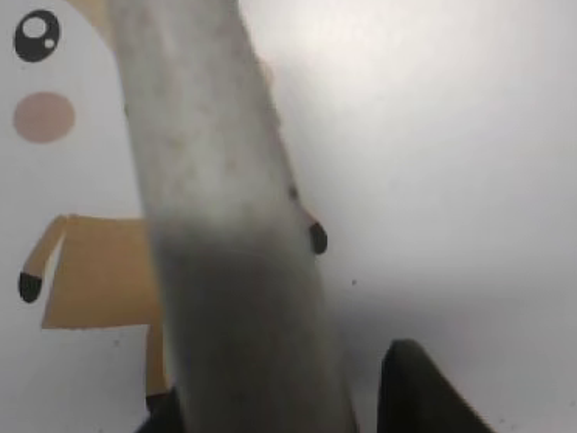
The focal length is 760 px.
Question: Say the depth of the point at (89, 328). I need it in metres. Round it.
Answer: 0.17 m

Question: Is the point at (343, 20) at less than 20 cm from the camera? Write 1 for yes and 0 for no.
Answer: 1

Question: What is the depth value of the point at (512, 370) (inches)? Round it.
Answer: 6 in

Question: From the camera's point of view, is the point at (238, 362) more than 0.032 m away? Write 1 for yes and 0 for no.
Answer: 1

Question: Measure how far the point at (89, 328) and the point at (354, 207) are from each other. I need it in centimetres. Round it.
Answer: 6 cm

